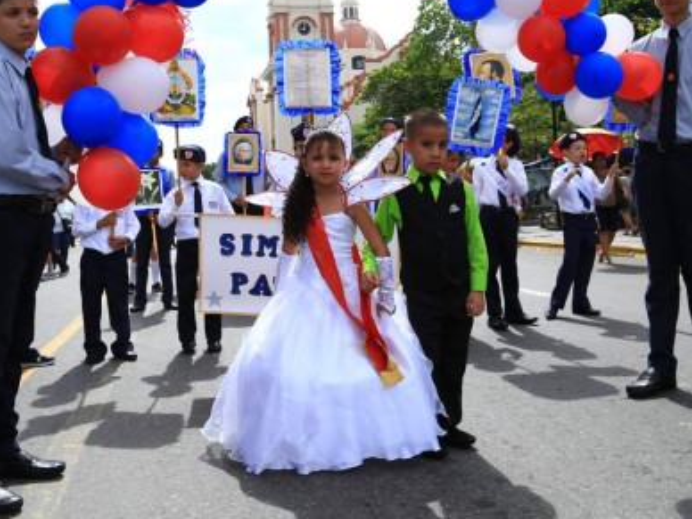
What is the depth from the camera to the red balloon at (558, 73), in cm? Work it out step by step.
Edge pixels: (560, 52), (560, 95)
True span across the view ≈ 26.8 cm
Span in pixels = 95 − 52 = 43 px
Focal length ≈ 840 px
Depth = focal length × true span ÷ span in pixels = 840 × 26.8 ÷ 43 = 523.5 cm
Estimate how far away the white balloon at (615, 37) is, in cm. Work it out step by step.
Edge pixels: (617, 13), (617, 56)
True span across the view ≈ 26.5 cm
Span in pixels = 56 − 13 = 43 px
Depth = focal length × true span ÷ span in pixels = 840 × 26.5 ÷ 43 = 517.7 cm
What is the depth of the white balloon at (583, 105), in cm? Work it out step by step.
Edge pixels: (563, 107), (609, 107)
True span across the view ≈ 28.5 cm
Span in pixels = 609 − 563 = 46 px
Depth = focal length × true span ÷ span in pixels = 840 × 28.5 ÷ 46 = 520.4 cm
